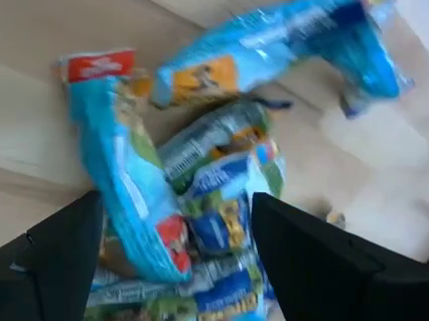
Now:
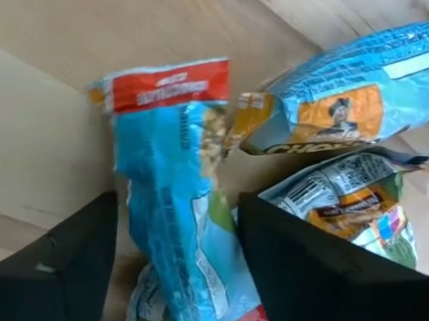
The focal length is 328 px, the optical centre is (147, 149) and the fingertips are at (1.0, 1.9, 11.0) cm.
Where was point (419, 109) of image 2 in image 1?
[266, 67]
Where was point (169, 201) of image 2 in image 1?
[96, 141]
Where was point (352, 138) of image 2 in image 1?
[218, 92]
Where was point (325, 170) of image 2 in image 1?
[218, 116]
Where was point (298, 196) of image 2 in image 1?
[199, 136]
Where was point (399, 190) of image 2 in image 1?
[267, 128]
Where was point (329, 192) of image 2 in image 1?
[222, 132]
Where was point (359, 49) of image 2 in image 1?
[221, 31]
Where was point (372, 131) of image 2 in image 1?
[230, 87]
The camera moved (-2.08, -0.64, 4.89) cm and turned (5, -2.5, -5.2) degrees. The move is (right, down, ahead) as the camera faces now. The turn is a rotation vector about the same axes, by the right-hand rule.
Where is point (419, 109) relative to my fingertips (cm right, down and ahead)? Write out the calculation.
In image 1: (266, 67)
Lens distortion: small
Without the rotation = (266, 67) rotated by (-5, 2.5, 5.2) degrees = (286, 107)
Shift in x = 286 − 419 = -133 px
Pixels from centre = 286 − 147 = 139 px
Depth = (focal length × move right − pixels from centre × move ahead) / shift = (328 × (-2.08) − 139 × 4.89) / (-133) = (-682.24 − 679.71) / (-133) = -1361.95 / (-133) = 10.2 cm
Right of the camera ≈ 8.6 cm
Down from the camera ≈ -1.3 cm
Offset = (right, down, depth) − fingertips = (8.6, -1.3, 10.2) − (1.0, 1.9, 11.0) = (7.6, -3.2, -0.8) cm
Would closing now pinch that exact spot? no
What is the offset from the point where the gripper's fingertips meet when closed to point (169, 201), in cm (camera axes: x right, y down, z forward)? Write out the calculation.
In image 1: (96, 141)
Lens distortion: small
Without the rotation = (96, 141) rotated by (-5, 2.5, 5.2) degrees = (110, 166)
Shift in x = 110 − 169 = -59 px
Pixels from centre = 110 − 147 = -37 px
Depth = (focal length × move right − pixels from centre × move ahead) / shift = (328 × (-2.08) − (-37) × 4.89) / (-59) = (-682.24 − (-180.93)) / (-59) = -501.31 / (-59) = 8.5 cm
Right of the camera = (x − centre x) × depth / focal length = (169 − 147) × 8.5 / 328 = 0.6 cm
Down from the camera = (y − centre y) × depth / focal length = (201 − 149) × 8.5 / 328 = 1.3 cm
Offset = (right, down, depth) − fingertips = (0.6, 1.3, 8.5) − (1.0, 1.9, 11.0) = (-0.4, -0.6, -2.5) cm
Would closing now pinch that exact spot? maybe
